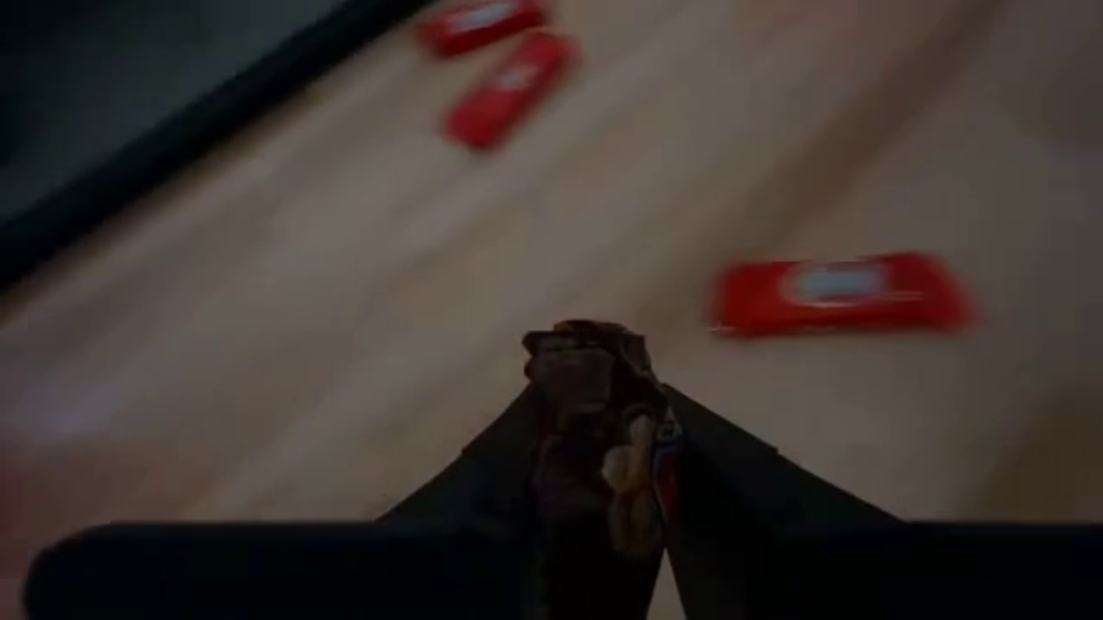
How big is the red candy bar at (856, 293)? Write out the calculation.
True span ≈ 9.2 cm
Opposite edges: (718, 298), (956, 290)
Span in the image = √((956 − 718)² + (298 − 290)²) = 238 px
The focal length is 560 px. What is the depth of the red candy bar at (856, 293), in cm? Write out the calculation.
Depth = focal length × true span ÷ span in the image = 560 × 9.2 ÷ 238 = 21.6 cm
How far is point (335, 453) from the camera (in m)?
0.23
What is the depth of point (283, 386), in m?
0.25
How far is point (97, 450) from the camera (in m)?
0.25
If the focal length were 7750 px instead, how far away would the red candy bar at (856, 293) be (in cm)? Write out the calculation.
Depth = focal length × true span ÷ span in the image = 7750 × 9.2 ÷ 238 = 299.6 cm
